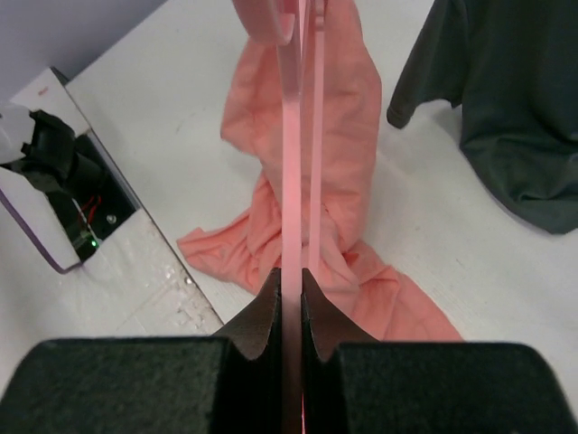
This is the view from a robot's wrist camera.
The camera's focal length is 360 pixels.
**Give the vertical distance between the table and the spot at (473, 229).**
About 0 mm.

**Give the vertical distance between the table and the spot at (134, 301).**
About 0 mm.

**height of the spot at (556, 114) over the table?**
About 60 mm.

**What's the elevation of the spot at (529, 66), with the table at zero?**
About 124 mm.

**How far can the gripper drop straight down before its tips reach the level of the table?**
About 305 mm.

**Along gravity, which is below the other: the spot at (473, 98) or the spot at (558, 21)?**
The spot at (473, 98).

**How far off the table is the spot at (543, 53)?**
About 143 mm.

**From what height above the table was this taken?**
About 449 mm.

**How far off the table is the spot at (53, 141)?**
About 128 mm.

